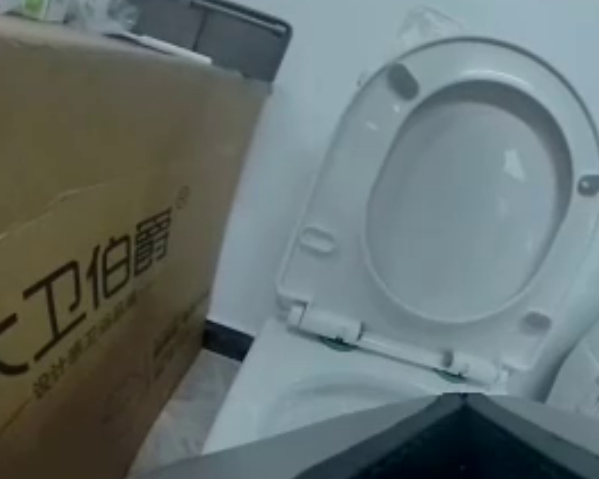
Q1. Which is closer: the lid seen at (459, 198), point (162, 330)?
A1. The lid seen at (459, 198).

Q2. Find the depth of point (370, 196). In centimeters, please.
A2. About 37.8cm.

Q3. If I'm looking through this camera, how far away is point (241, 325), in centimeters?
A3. About 87.2cm.

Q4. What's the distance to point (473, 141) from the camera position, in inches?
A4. About 13.8in.

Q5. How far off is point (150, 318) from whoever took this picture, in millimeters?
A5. About 552mm.

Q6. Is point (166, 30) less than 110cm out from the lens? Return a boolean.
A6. True

